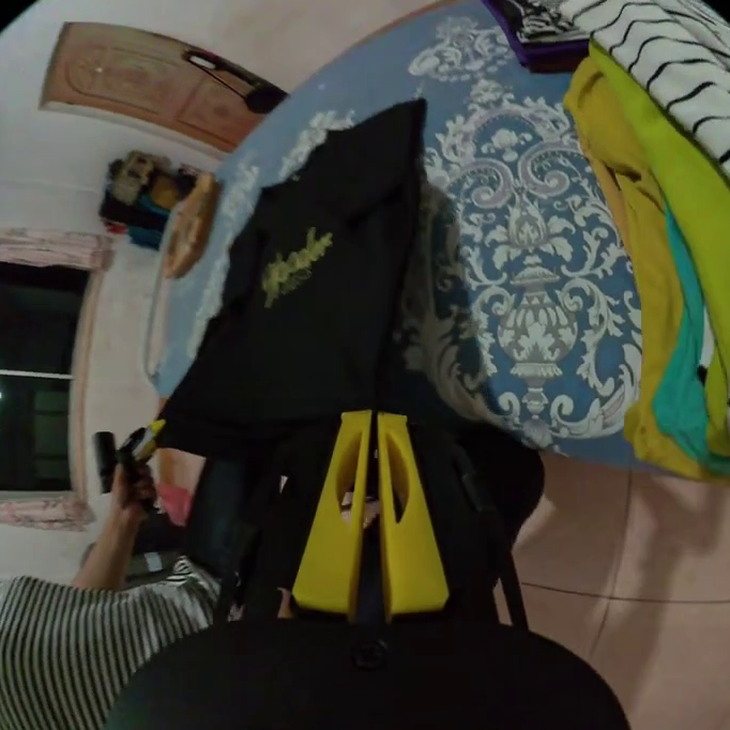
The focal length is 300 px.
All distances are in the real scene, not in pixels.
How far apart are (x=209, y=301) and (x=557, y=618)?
145.2 centimetres

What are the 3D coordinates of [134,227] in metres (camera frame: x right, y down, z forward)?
(-2.421, -1.588, 2.552)

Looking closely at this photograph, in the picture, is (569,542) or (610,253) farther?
(569,542)

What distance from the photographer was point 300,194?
1.994 ft

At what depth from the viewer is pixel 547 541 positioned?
650 millimetres

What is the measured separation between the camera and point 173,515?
2458mm

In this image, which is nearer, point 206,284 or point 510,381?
point 510,381

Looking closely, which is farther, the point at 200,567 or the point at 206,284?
the point at 206,284

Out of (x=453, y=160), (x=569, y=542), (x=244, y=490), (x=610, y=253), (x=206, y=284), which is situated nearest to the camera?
(x=610, y=253)

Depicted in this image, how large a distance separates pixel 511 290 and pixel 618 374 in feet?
0.435

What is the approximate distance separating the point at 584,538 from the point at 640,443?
745 mm

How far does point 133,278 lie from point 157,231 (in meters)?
0.615

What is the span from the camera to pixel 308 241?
0.548 meters

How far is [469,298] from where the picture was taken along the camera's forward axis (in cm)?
31.7

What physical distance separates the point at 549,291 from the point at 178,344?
1255 mm

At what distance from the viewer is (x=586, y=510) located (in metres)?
0.609

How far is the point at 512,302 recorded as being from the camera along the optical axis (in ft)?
0.933

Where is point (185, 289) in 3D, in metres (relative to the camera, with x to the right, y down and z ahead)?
(-0.752, -0.347, 1.151)

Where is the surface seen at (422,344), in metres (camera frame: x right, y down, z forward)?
(0.066, -0.025, 0.346)

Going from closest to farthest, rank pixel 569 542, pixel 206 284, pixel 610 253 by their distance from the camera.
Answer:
pixel 610 253
pixel 569 542
pixel 206 284

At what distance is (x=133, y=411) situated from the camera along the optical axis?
2.742 meters

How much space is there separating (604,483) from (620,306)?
65.7 cm

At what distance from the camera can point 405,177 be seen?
40.3cm
